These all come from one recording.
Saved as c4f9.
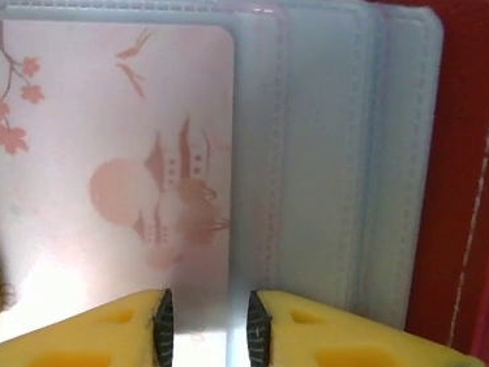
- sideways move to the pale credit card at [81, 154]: Left: 0.9 inches
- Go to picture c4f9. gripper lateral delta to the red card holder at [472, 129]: Right: 1.4 inches
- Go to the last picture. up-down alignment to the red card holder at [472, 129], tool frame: Up: 1.6 inches
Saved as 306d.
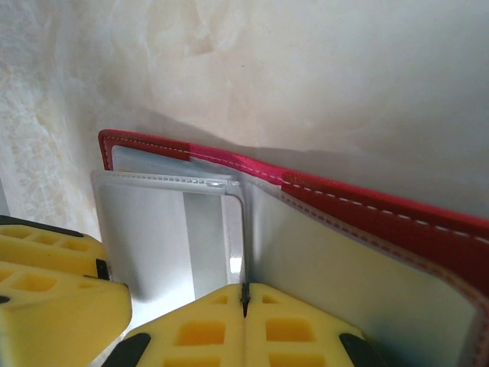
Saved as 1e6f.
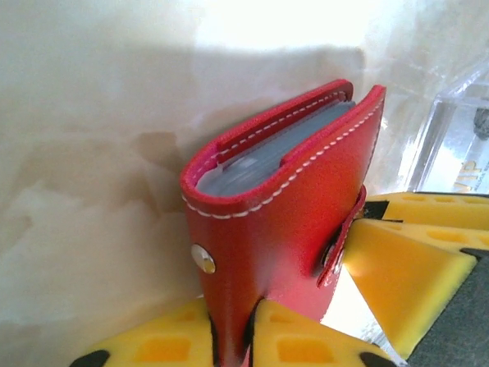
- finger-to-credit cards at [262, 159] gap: 1.9 inches
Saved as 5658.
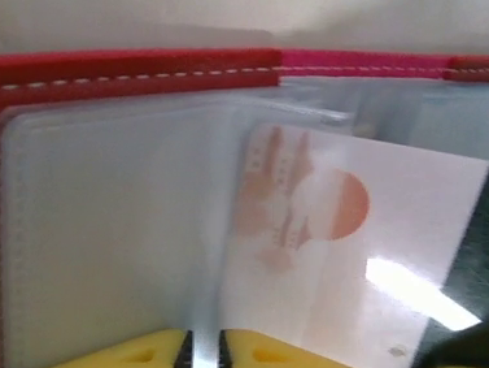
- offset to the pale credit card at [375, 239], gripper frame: Right: 1.2 inches, then up: 0.8 inches, then forward: 0.2 inches
